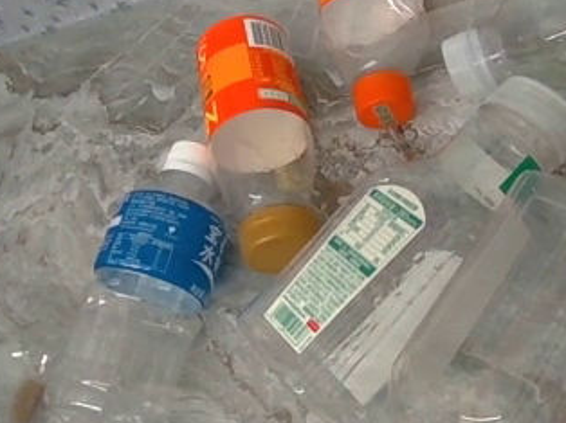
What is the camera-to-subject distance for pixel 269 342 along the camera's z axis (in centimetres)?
28.9

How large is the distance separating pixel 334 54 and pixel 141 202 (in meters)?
0.132

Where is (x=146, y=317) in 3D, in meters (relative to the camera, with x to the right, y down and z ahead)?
(-0.072, 0.056, 0.376)

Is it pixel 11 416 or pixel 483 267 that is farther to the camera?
pixel 11 416

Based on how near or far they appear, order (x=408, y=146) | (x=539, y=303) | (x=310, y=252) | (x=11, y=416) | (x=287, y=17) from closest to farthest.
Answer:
1. (x=539, y=303)
2. (x=310, y=252)
3. (x=408, y=146)
4. (x=11, y=416)
5. (x=287, y=17)

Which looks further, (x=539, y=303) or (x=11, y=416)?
(x=11, y=416)

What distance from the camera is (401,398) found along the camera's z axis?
0.270m

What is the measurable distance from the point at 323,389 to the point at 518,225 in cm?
9.5

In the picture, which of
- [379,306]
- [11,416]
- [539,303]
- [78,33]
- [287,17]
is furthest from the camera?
[78,33]

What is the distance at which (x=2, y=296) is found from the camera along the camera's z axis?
0.511 metres

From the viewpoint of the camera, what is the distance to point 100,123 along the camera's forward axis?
1.813 ft

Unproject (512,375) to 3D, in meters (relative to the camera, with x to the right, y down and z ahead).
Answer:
(0.075, 0.053, 0.245)

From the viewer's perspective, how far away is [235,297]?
1.281 ft

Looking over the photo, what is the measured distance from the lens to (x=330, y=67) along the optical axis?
17.21 inches

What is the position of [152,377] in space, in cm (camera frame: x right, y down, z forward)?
(-7.2, 9.1, 39.4)

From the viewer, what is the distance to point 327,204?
1.271 feet

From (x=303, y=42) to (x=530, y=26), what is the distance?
18.7 cm

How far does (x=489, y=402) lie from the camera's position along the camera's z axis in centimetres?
24.5

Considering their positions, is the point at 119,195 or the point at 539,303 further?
the point at 119,195

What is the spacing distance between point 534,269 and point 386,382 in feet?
0.248

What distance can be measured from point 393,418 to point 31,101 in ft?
1.548

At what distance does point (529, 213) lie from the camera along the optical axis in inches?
10.48

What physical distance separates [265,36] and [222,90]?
0.152 ft
